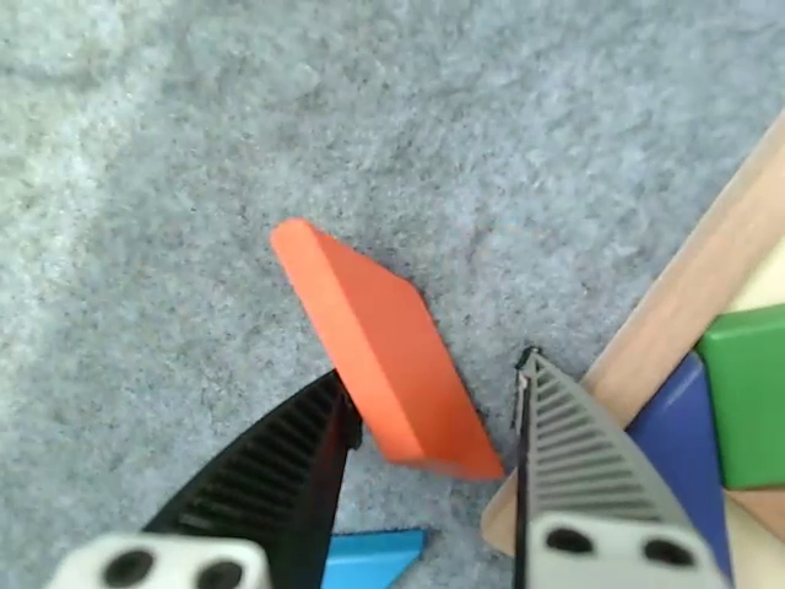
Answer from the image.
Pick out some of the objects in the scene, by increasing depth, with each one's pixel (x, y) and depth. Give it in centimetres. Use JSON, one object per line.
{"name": "green block", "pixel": [742, 352], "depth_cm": 10.4}
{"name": "dark blue block", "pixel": [676, 431], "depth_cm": 11.1}
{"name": "dark blue block", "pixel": [369, 560], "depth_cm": 13.2}

